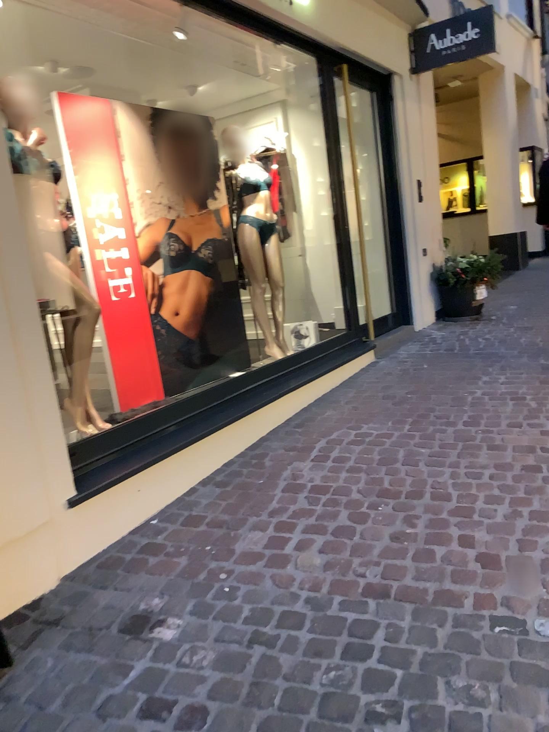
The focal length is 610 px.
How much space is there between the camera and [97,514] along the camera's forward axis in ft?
7.98

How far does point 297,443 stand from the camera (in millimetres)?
3305

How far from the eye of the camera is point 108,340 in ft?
11.6

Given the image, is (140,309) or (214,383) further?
(214,383)

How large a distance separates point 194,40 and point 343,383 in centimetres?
247

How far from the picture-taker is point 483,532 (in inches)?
87.3

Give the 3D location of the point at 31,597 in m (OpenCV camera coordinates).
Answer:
(-0.85, 0.84, 2.14)

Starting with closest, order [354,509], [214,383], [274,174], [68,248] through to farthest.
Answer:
[354,509] → [68,248] → [214,383] → [274,174]

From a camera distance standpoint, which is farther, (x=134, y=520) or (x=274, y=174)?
(x=274, y=174)

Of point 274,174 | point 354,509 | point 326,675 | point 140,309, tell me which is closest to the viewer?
point 326,675

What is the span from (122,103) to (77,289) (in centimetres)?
199

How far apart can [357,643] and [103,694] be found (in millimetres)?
706

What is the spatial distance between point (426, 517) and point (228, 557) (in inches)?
30.6

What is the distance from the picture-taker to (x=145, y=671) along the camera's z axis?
1.70 metres

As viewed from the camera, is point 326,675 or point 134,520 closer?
point 326,675

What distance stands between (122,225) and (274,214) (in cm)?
133

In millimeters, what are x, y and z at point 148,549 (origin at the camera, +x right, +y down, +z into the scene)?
(-490, 752, 2396)

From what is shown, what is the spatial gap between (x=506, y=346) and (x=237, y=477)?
2643mm

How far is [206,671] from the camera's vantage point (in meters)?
1.68

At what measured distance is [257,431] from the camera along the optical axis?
341cm

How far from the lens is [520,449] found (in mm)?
2873

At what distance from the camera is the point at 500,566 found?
2.01m

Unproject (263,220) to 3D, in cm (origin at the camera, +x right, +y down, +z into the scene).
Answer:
(-7, -102, 449)
